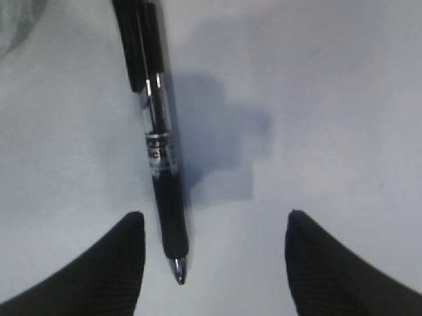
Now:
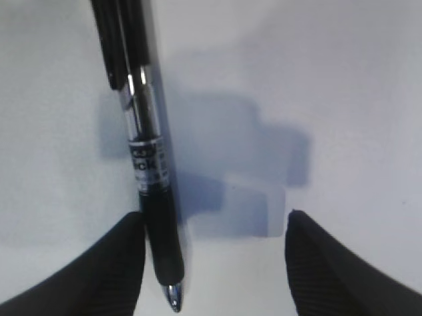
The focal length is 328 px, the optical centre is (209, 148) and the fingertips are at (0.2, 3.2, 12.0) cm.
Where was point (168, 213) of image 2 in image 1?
[176, 195]
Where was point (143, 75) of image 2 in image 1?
[158, 80]
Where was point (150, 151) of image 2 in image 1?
[162, 142]
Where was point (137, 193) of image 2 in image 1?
[151, 176]
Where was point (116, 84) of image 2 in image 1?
[136, 88]
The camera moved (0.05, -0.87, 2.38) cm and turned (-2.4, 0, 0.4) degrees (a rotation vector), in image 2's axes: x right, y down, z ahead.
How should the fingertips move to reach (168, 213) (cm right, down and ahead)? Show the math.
In image 1: (176, 195)
Lens distortion: small
Without the rotation = (176, 195) rotated by (2.4, 0, -0.4) degrees = (176, 181)
Disparity in y = 181 - 213 = -32 px
Pixels from centre = 181 - 148 = 33 px
Depth = (focal length * move down - pixels from centre * move ahead) / disparity = (328 * (-0.87) - 33 * 2.38) / (-32) = (-285.36 - 78.54) / (-32) = -363.9 / (-32) = 11.4 cm
Right of the camera = (x - centre x) * depth / focal length = (168 - 209) * 11.4 / 328 = -1.4 cm
Down from the camera = (y - centre y) * depth / focal length = (213 - 148) * 11.4 / 328 = 2.3 cm
Offset = (right, down, depth) - fingertips = (-1.4, 2.3, 11.4) - (0.2, 3.2, 12.0) = (-1.6, -0.9, -0.6) cm
If I closed now, would that point be between the fingertips? maybe
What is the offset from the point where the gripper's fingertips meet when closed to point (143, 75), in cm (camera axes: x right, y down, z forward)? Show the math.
In image 1: (158, 80)
Lens distortion: small
Without the rotation = (158, 80) rotated by (2.4, 0, -0.4) degrees = (157, 66)
Disparity in x = 157 - 143 = 14 px
Pixels from centre = 157 - 209 = -52 px
Depth = (focal length * move right - pixels from centre * move ahead) / disparity = (328 * 0.05 - (-52) * 2.38) / 14 = (16.4 - (-123.76)) / 14 = 140.16 / 14 = 10.0 cm
Right of the camera = (x - centre x) * depth / focal length = (143 - 209) * 10.0 / 328 = -2.0 cm
Down from the camera = (y - centre y) * depth / focal length = (75 - 148) * 10.0 / 328 = -2.2 cm
Offset = (right, down, depth) - fingertips = (-2.0, -2.2, 10.0) - (0.2, 3.2, 12.0) = (-2.2, -5.4, -2.0) cm
If I closed now, would that point be between the fingertips? no
